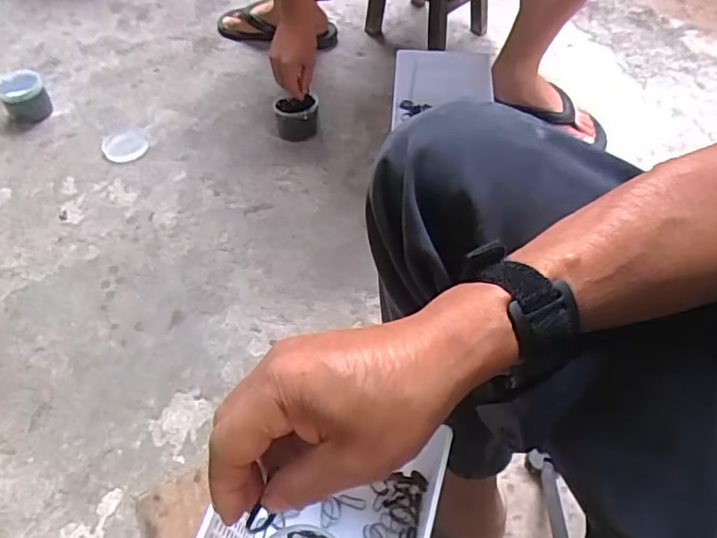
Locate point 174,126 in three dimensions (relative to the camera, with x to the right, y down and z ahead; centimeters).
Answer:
(-35.9, -27.7, 110.4)

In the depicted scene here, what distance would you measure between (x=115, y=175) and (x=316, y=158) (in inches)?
14.30

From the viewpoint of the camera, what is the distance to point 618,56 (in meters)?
1.27

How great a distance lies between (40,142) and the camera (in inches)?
43.15

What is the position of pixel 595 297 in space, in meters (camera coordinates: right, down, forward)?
(0.120, 0.014, 0.286)

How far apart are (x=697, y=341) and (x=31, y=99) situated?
3.815 feet

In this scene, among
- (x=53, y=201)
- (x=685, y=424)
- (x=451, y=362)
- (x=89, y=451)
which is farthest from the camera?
(x=53, y=201)

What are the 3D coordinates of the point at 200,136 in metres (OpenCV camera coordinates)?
(-0.301, -0.253, 1.081)

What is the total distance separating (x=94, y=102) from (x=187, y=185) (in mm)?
336

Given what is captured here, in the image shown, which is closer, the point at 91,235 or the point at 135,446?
the point at 135,446

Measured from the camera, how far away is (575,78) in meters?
1.17

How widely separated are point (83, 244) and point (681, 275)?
89.1 cm

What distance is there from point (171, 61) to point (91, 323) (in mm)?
669

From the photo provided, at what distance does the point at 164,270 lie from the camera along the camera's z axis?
894mm

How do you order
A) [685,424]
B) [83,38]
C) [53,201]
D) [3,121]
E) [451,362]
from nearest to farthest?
[451,362] < [685,424] < [53,201] < [3,121] < [83,38]

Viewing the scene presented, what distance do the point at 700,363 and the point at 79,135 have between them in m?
1.11

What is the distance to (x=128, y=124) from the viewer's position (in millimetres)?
1103

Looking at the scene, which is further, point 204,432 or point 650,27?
point 650,27

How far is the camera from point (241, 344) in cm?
80.7

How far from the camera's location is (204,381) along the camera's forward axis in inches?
30.56

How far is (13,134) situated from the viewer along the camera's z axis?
111.4 centimetres

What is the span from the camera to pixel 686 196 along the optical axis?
0.29 m

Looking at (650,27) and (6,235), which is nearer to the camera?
(6,235)
